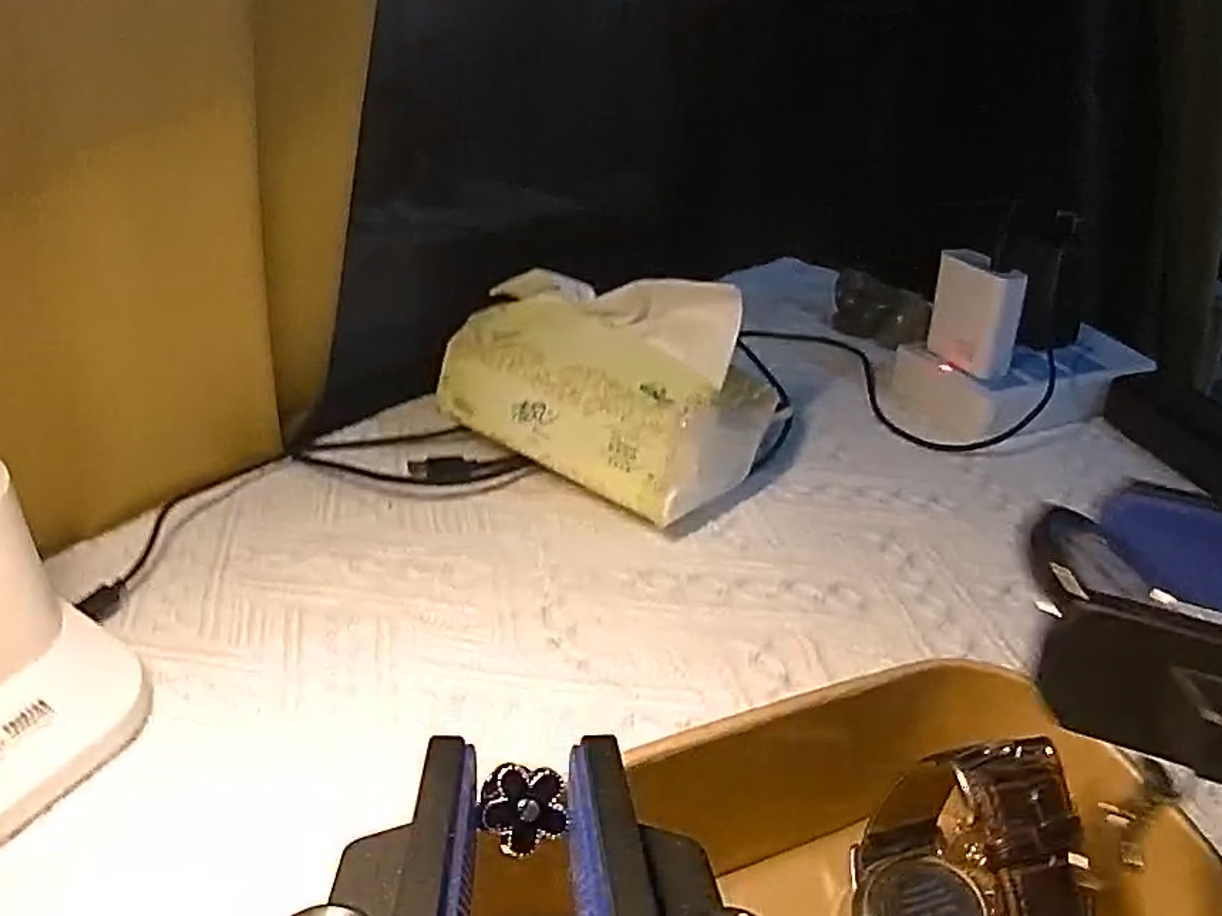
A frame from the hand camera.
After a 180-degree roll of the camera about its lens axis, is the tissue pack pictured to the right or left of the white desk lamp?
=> Left
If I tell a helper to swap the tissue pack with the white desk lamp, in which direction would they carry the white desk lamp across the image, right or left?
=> Right
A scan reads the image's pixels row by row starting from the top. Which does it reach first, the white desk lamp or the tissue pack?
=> The tissue pack
